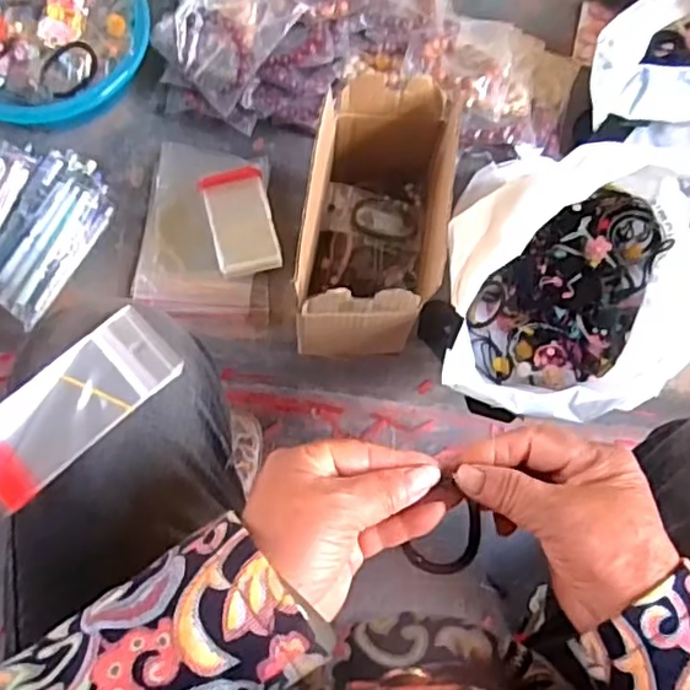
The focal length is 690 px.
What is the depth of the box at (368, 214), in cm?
62.9
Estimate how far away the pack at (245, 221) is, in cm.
73.4
